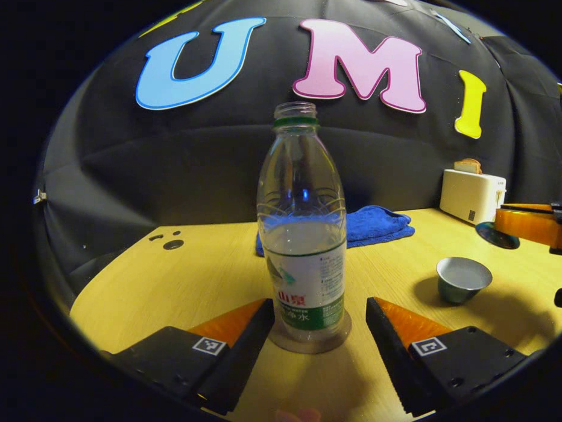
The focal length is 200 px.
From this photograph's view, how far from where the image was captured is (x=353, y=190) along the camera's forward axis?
46.4 cm

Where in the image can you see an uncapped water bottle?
(304, 233)

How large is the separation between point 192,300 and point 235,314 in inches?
6.03

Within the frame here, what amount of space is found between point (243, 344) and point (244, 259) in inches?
10.06

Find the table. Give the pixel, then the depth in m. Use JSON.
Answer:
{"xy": [201, 281], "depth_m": 0.277}

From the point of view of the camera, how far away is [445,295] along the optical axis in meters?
0.148

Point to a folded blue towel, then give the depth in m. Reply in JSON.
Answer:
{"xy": [378, 224], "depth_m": 0.386}

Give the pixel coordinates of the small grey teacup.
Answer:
(464, 281)

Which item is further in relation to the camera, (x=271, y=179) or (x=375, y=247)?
(x=375, y=247)

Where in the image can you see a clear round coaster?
(310, 346)

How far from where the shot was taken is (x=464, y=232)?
32.1cm

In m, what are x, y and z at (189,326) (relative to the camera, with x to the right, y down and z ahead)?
(-0.124, 0.157, 0.182)

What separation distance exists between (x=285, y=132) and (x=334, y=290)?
0.406ft

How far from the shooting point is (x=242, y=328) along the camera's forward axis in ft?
0.348

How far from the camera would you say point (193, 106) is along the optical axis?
33.8 centimetres

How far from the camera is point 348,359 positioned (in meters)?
0.122

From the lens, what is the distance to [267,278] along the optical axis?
0.284 meters

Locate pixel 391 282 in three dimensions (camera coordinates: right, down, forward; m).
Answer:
(0.148, 0.114, 0.223)

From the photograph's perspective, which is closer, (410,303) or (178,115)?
(410,303)

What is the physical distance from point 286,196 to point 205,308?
0.714 ft

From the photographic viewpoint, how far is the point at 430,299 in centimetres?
16.8

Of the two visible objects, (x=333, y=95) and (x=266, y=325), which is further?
(x=333, y=95)
